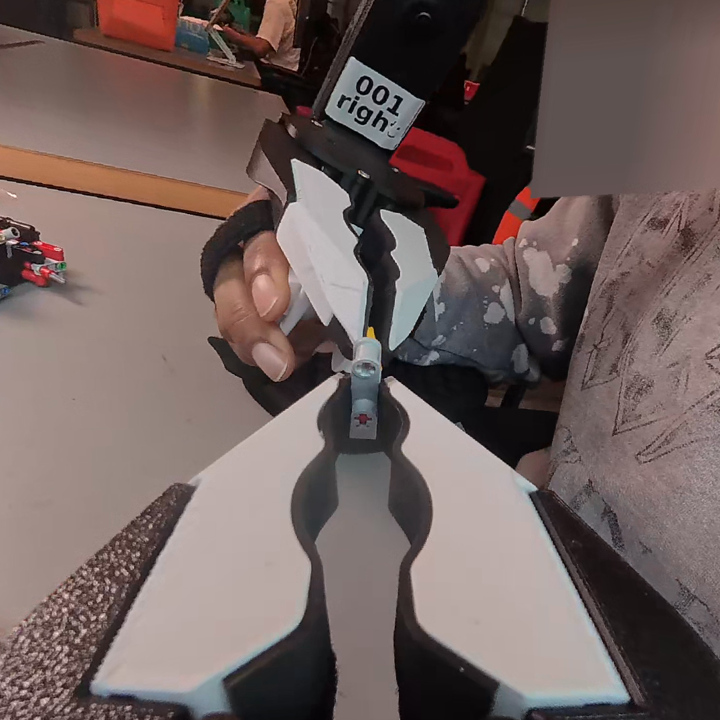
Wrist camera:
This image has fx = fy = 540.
Which is nearer to the camera, would you say: the small light-grey Technic connector at [365, 387] or the grey table at [37, 421]? Reply in plain English.

The small light-grey Technic connector, it seems.

Camera-to-pixel [248, 625] range? (in centimetres) Round it. Reply in plain English.

Close to 7cm.

How much distance separates the camera from pixel [613, 300]? (in centimetres) Round it. Reply in plain English.

Depth: 30cm.

If I'm looking through this camera, how far away is pixel [549, 417]? (in centimetres) Round it. Reply in plain English.

Close to 52cm.

depth from camera for pixel [688, 349]
(in centimetres) Round it. Reply in plain English.

Maybe 23cm.

please estimate depth for pixel [227, 593]
(in centimetres) Round it. Reply in plain English.

Pixel [227, 593] sits about 7cm away.

Guess how far pixel [9, 49] is from the lens. (in centimetres) Round it. Reply in plain English.

The depth is 118cm.

How far does the grey table at [37, 421] sit from the small light-grey Technic connector at [365, 387]? (in centimetres) Round it. Reply in plain English.

Around 23cm.

